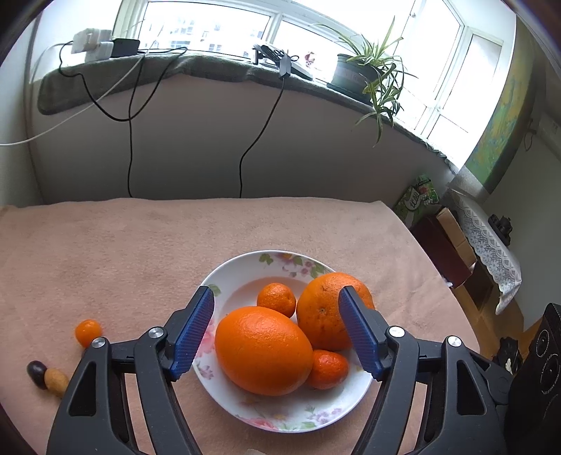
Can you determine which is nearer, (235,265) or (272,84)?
(235,265)

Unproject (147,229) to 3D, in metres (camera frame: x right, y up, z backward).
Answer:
(-0.158, 0.004, -0.230)

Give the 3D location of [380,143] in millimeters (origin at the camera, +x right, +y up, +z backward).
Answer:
(299, 255, -527)

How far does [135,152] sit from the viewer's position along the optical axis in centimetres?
31.6

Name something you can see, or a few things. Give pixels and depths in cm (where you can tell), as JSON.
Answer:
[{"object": "tiny orange fruit", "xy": [88, 333]}, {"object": "pink cloth", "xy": [122, 252], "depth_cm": 19.6}, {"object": "white floral plate", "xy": [242, 277], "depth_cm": 20.6}, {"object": "dark fruit", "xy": [35, 371]}]

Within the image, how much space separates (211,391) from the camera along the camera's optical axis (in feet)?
0.377

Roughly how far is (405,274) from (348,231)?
0.419 ft

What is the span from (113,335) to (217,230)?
0.178 metres

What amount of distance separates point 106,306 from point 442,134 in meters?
2.350

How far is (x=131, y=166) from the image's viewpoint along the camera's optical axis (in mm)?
330

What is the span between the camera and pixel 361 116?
17.47 inches

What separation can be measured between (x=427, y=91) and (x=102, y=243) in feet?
7.235

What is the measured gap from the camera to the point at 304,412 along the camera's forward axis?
0.125 meters

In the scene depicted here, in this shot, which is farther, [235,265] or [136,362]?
[235,265]

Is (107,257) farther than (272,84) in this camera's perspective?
No

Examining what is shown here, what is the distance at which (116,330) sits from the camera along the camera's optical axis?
0.141 metres

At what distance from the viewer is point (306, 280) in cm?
22.9

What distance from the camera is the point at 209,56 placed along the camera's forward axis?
0.857ft
